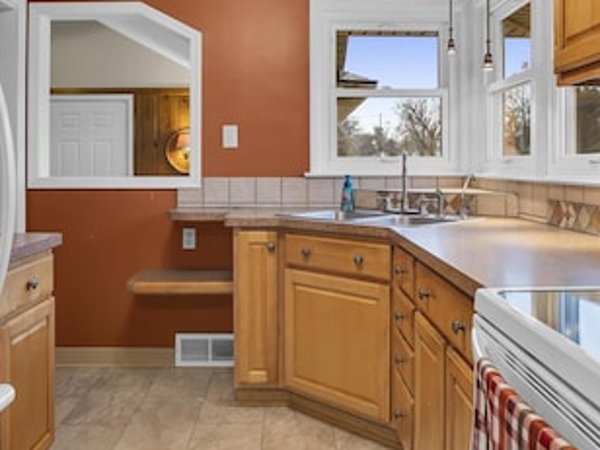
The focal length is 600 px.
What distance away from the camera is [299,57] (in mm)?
3336

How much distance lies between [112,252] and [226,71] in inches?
47.9

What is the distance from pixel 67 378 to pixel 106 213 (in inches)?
35.5

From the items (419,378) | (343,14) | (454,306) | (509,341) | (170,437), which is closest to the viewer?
(509,341)

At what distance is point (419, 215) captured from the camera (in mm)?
2955

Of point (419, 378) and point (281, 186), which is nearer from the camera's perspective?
point (419, 378)

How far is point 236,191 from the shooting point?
340cm

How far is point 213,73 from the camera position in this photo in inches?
131

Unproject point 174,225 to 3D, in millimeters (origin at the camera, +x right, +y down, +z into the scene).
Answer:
(-712, -10, 3427)

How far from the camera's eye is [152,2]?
3.31 meters

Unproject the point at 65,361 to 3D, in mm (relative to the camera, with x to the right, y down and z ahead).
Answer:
(-1322, 755, 3482)

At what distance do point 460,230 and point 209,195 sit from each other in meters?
1.61

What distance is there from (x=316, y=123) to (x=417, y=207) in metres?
0.74

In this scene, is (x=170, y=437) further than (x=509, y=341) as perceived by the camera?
Yes

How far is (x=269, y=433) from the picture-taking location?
2.64 metres

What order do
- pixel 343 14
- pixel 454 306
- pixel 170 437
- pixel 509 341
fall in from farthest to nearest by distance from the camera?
pixel 343 14, pixel 170 437, pixel 454 306, pixel 509 341

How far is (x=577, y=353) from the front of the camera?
31.1 inches

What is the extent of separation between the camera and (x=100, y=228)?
3434 millimetres

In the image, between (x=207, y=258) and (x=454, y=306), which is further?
(x=207, y=258)

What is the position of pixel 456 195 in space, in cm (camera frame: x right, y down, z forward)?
(83, -16, 315)

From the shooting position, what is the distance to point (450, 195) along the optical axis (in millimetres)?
3163

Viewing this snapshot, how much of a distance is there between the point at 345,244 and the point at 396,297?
1.09 ft

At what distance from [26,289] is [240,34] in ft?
6.32
